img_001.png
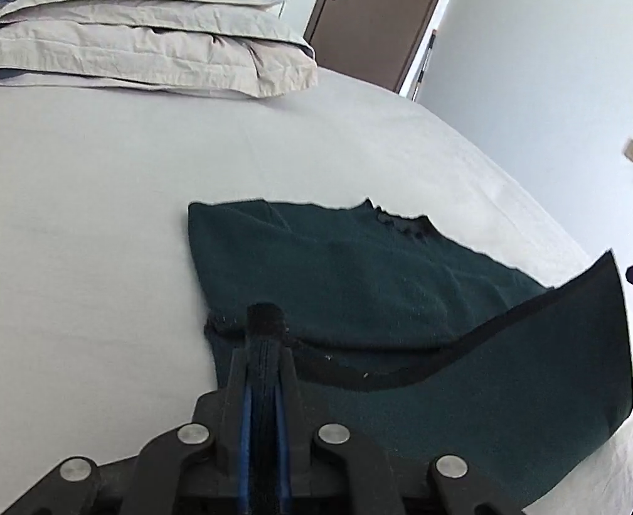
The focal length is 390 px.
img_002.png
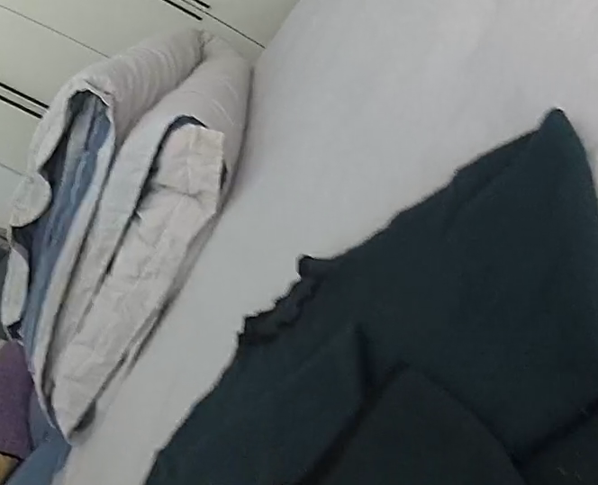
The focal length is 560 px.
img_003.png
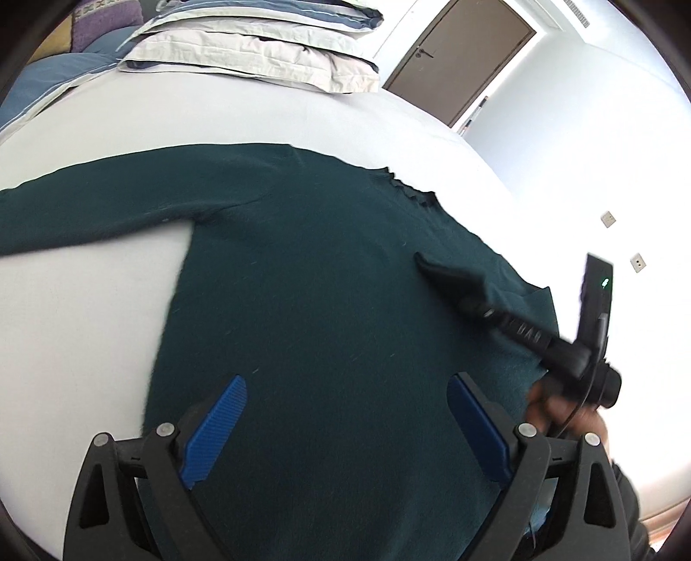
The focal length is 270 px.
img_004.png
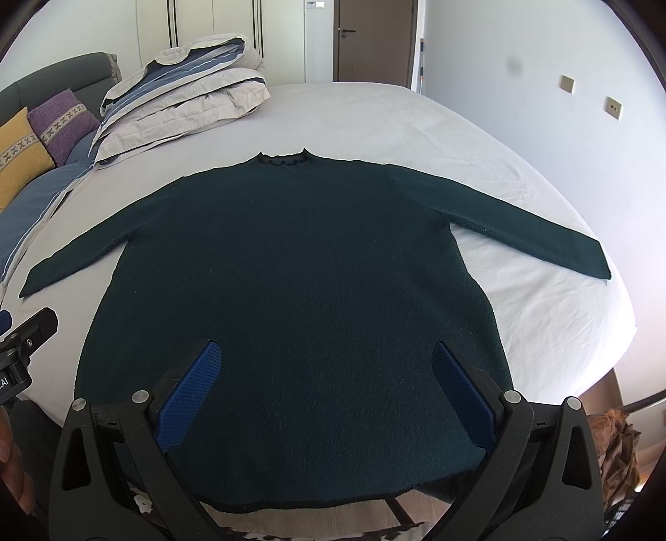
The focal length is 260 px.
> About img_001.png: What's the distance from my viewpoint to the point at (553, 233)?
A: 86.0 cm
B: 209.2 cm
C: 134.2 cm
A
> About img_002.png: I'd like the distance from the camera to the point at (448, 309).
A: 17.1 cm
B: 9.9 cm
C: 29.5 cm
C
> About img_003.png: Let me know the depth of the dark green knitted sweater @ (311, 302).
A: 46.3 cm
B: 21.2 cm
B
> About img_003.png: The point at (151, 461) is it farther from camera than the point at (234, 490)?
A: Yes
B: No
B
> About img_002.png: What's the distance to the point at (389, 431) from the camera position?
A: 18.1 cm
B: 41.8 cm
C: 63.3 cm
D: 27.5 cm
D
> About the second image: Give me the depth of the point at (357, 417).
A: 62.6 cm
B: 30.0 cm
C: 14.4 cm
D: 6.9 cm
B
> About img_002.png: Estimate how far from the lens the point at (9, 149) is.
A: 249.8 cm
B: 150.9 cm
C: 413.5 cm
A
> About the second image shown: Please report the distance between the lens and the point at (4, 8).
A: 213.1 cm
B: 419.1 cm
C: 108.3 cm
A
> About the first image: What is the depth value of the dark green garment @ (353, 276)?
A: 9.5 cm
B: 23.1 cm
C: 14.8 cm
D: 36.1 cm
D
